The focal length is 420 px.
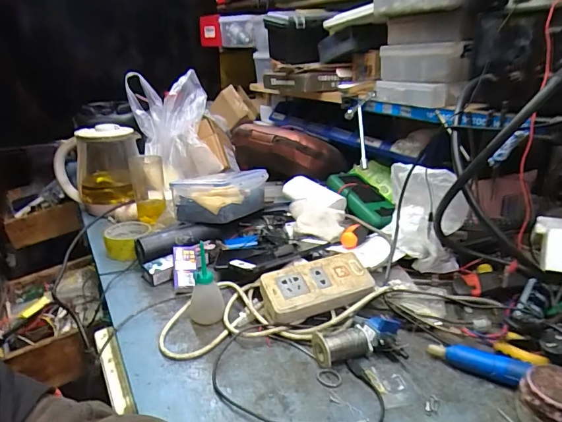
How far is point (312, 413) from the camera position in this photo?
435 millimetres

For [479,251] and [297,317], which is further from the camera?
[479,251]

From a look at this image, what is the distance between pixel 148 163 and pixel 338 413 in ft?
2.13

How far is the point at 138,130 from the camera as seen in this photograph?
3.324 ft

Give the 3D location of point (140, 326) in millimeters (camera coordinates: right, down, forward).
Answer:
(-199, 164, 590)

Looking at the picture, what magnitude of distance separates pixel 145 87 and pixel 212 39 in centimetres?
46.9

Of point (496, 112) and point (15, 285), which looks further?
point (15, 285)

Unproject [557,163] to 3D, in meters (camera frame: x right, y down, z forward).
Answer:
(0.514, -0.089, 0.774)

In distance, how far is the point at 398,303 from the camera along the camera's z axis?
0.59 m

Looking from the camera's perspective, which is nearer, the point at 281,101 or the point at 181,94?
the point at 181,94

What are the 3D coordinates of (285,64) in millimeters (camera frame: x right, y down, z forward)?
(12, -361, 1025)

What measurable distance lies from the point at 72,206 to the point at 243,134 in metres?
0.77

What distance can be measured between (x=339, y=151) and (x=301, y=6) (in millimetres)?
363

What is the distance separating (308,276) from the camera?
0.58m

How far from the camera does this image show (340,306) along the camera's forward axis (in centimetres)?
57.1

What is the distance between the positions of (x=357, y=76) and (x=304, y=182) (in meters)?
0.30

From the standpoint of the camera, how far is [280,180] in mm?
1038

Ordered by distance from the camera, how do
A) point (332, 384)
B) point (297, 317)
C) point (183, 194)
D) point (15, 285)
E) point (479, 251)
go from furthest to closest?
1. point (15, 285)
2. point (183, 194)
3. point (479, 251)
4. point (297, 317)
5. point (332, 384)

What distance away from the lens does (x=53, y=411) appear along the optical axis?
1.034 ft

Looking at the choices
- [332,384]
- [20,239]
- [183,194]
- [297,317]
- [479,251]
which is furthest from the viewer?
[20,239]

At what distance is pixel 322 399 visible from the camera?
1.487ft

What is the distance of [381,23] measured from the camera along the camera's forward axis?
84.6 cm

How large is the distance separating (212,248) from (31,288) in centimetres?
50.5
